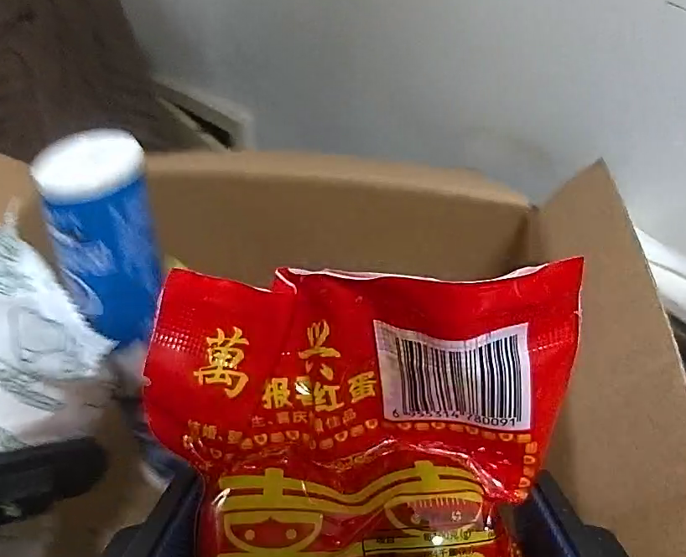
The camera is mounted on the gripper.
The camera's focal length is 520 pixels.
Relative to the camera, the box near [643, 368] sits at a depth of 4 inches.
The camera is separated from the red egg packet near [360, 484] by 4 inches.
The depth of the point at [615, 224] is 5 inches.
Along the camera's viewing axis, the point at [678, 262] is 12 inches out.
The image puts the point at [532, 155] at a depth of 16 inches.
